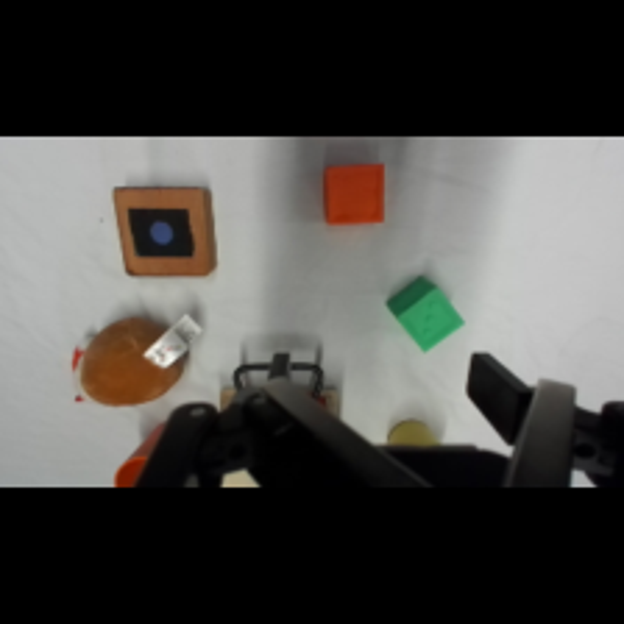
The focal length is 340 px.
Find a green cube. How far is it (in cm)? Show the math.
Pixel: (422, 307)
Opposite edges: (407, 289), (444, 338)
Size in the image = sqrt((444 - 407)^2 + (338 - 289)^2) = 61 px
Physical size ≈ 6.9 cm
Distance from the camera = focal length * physical size / size in the image = 340 * 6.9 / 61 = 38.5 cm
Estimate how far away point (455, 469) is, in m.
0.082
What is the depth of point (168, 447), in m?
0.088
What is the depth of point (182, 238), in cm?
35.5
